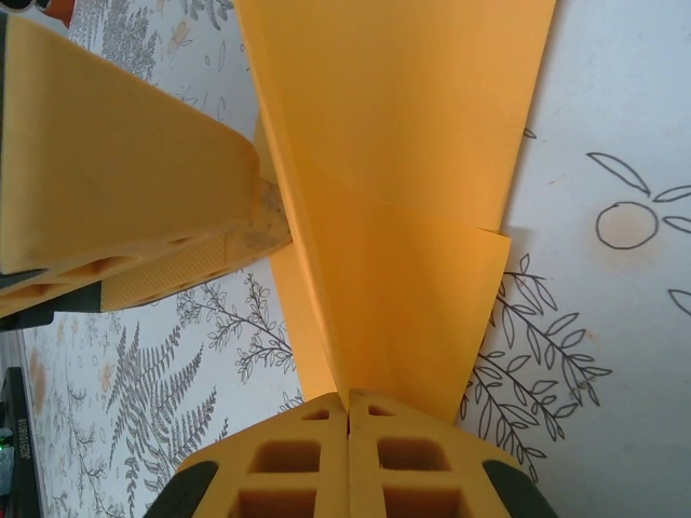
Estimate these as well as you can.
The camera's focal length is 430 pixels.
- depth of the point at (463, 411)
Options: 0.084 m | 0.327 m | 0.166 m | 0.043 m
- 0.084 m
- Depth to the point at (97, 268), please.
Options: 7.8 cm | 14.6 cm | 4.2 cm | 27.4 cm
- 7.8 cm
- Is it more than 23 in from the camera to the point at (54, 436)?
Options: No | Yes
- No
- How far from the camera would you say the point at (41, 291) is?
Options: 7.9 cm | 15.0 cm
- 7.9 cm
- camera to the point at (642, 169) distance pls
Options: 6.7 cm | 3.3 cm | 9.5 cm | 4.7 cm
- 6.7 cm
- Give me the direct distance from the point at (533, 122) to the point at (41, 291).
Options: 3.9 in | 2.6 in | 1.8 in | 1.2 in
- 3.9 in
